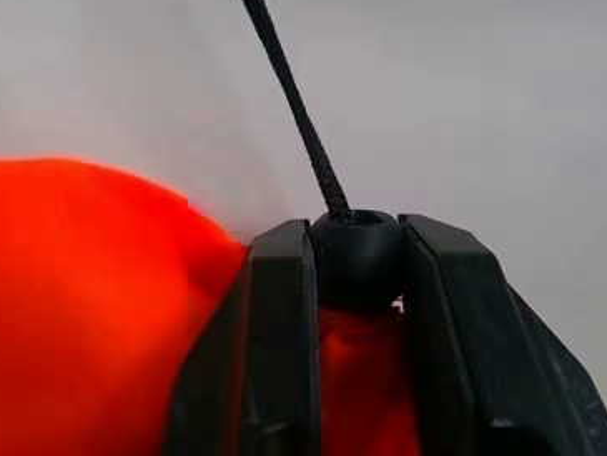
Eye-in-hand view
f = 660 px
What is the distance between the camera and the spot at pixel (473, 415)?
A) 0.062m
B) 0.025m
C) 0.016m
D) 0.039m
A)
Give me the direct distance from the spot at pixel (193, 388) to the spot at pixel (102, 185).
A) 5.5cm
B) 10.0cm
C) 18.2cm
A)
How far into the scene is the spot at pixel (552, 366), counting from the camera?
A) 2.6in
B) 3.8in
A)
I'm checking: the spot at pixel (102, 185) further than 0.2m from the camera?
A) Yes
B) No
B)
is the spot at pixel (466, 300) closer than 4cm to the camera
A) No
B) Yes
A)
